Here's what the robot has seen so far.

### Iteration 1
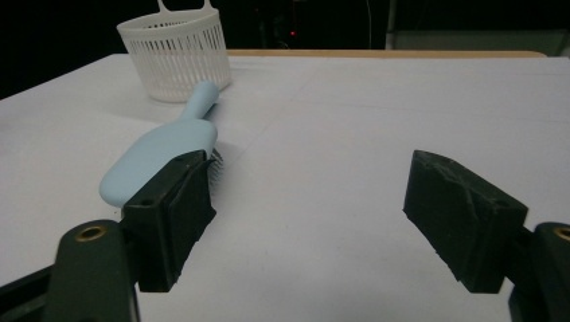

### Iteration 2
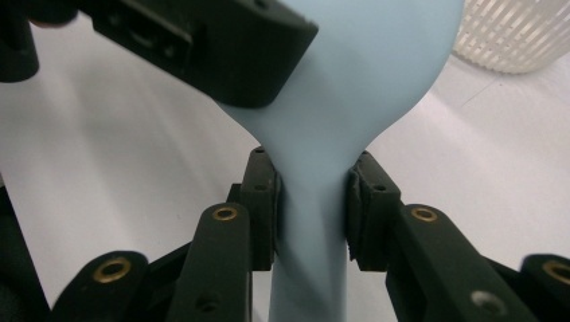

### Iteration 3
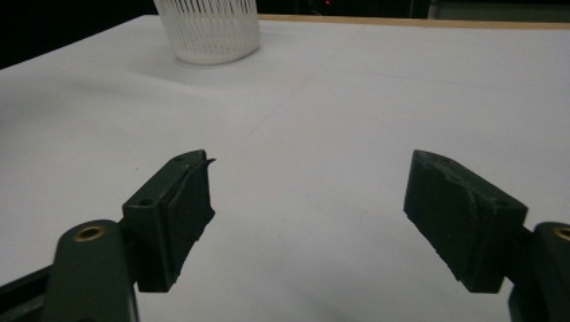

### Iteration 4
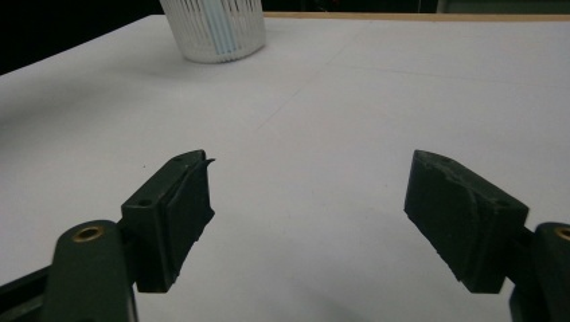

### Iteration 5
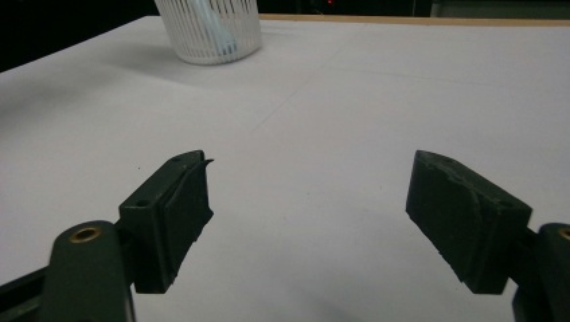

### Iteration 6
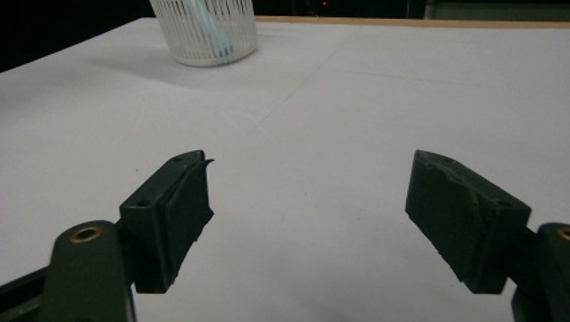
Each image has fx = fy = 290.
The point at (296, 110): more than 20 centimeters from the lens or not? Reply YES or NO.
YES
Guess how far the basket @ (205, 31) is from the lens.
I'd estimate 33.6 centimeters.
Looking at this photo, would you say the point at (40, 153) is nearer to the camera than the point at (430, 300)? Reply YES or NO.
NO
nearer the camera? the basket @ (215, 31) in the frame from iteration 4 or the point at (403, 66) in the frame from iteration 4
The point at (403, 66) in the frame from iteration 4 is in front.
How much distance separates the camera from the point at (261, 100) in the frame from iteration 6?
29.1 centimeters.
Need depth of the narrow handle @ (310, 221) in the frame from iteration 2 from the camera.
I'd estimate 8.3 centimeters.
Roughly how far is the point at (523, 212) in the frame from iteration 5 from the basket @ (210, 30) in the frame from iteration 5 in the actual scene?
About 34.5 centimeters apart.
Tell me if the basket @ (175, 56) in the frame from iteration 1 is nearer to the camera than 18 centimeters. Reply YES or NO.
NO
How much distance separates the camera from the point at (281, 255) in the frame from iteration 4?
Maybe 15.7 centimeters.
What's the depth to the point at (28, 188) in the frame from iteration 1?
26.8 centimeters or so.
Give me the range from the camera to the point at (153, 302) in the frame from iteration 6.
Somewhere near 14.8 centimeters.
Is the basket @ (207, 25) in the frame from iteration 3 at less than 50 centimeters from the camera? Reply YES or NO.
YES
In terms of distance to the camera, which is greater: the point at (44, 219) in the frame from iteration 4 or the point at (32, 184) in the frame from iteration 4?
The point at (32, 184) in the frame from iteration 4 sits farther back.
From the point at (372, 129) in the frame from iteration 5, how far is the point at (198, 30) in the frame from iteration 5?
Close to 23.7 centimeters.
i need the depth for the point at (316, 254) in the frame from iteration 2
Looks like 8.3 centimeters.
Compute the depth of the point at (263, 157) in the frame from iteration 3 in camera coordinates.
It's about 22.2 centimeters away.
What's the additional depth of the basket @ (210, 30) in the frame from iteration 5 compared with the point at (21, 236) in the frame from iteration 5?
About 14.4 centimeters.
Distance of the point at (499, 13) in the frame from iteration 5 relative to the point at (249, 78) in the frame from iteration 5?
They're about 156.2 centimeters apart.
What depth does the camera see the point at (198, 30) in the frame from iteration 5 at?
Roughly 33.7 centimeters from the viewpoint.
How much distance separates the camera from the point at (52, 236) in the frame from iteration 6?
Close to 18.9 centimeters.
